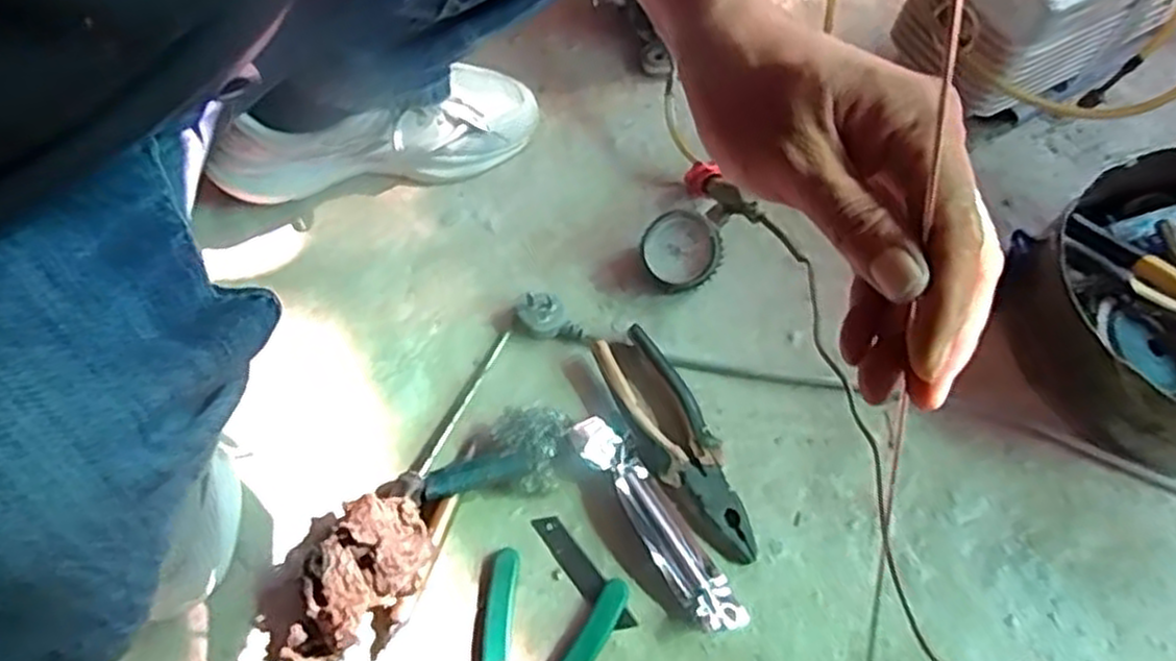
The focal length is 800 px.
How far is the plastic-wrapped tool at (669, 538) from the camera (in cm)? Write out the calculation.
Edges: (586, 418), (730, 630)
True size parallel to the image plane: about 18.2 cm
Size in pixels = sqrt((730 - 586)^2 + (630 - 418)^2) = 256 px
Depth = focal length * true size / size in pixels = 800 * 18.2 / 256 = 56.9 cm
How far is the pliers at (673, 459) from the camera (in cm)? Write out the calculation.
Edges: (626, 330), (751, 564)
True size parallel to the image plane: about 19.8 cm
Size in pixels = sqrt((751 - 626)^2 + (564 - 330)^2) = 265 px
Depth = focal length * true size / size in pixels = 800 * 19.8 / 265 = 59.8 cm
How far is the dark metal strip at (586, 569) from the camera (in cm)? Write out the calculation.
Edges: (540, 517), (625, 629)
True size parallel to the image plane: about 9.8 cm
Size in pixels = sqrt((625 - 540)^2 + (629 - 517)^2) = 141 px
Depth = focal length * true size / size in pixels = 800 * 9.8 / 141 = 55.6 cm
